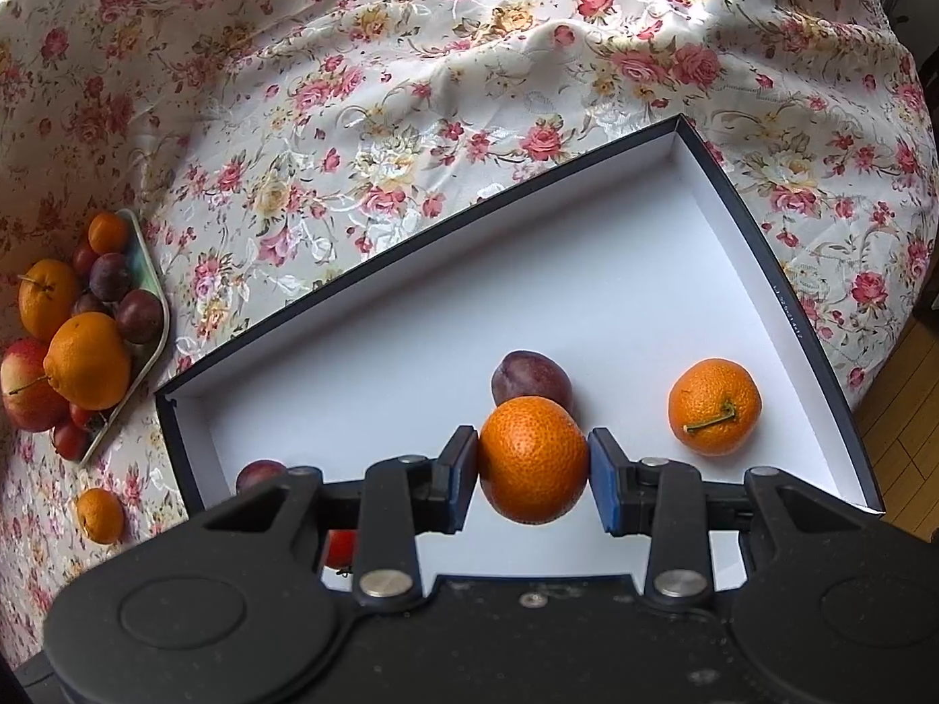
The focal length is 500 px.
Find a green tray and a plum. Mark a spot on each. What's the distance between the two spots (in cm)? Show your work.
Green tray: at (147, 273), depth ~ 29.2 cm
Plum: at (532, 379), depth ~ 21.5 cm
Gap in the image plane ~ 29.6 cm
Depth gap = 29.2 - 21.5 = 7.7 cm
Straight-line distance = sqrt(gap in the image plane**2 + depth gap**2) = sqrt(29.6**2 + 7.7**2) = 30.6 cm
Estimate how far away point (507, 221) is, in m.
0.245
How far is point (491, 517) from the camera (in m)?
0.235
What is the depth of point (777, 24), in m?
0.215
